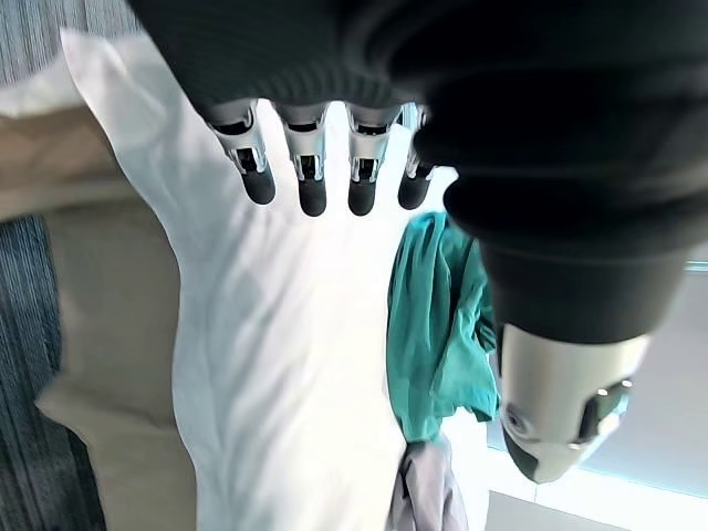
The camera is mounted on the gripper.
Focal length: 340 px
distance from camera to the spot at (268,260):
22 centimeters
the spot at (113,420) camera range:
33 centimeters
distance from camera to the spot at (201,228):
24 centimeters
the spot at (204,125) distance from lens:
21 centimeters
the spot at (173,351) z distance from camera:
29 centimeters
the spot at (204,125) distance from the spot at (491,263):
21 centimeters
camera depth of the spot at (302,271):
22 centimeters
